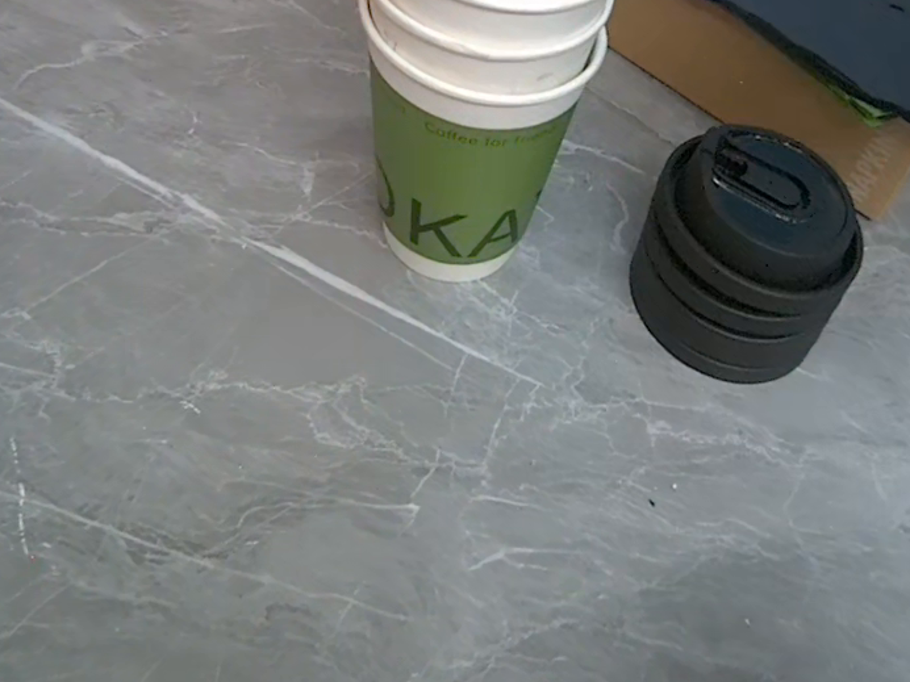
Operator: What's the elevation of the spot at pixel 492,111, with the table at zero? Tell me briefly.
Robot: Its height is 10.0 centimeters.
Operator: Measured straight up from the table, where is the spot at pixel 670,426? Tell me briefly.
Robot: Its height is 0.0 centimeters.
